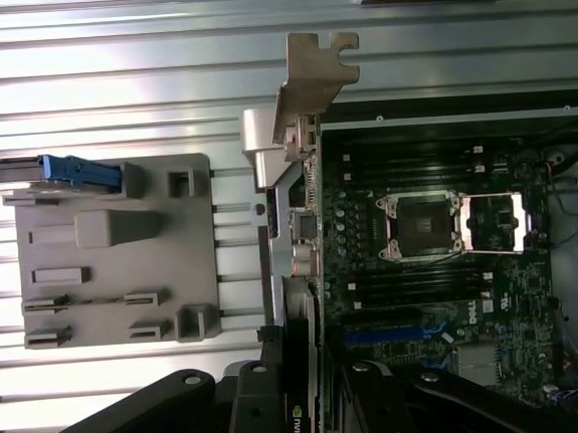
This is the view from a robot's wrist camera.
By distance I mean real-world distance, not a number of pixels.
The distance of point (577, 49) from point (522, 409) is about 0.518 metres.
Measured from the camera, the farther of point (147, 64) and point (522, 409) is point (147, 64).
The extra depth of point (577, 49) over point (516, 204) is 0.066 metres.
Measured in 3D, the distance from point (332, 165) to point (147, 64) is 0.239 metres.
